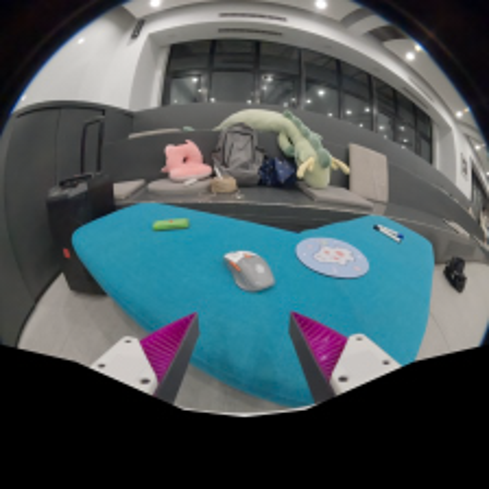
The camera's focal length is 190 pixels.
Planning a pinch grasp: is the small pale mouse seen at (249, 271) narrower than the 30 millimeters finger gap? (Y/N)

N.

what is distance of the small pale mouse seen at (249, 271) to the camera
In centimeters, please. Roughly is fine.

34 centimeters.

